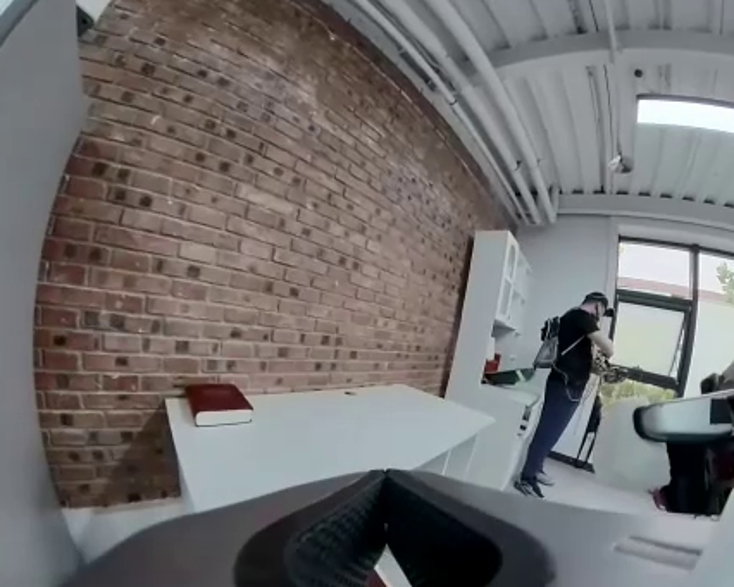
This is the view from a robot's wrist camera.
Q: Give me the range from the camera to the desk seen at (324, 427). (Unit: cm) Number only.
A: 72
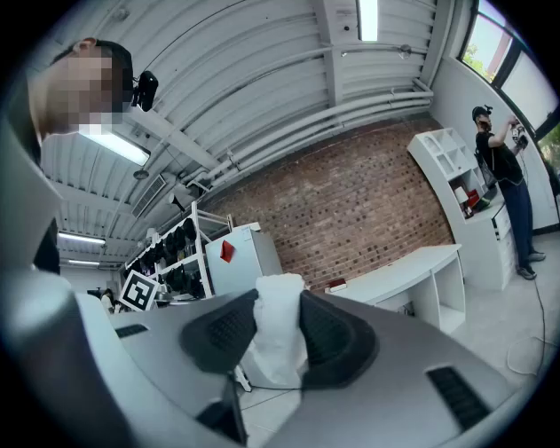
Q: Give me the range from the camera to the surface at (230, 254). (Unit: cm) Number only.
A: 104
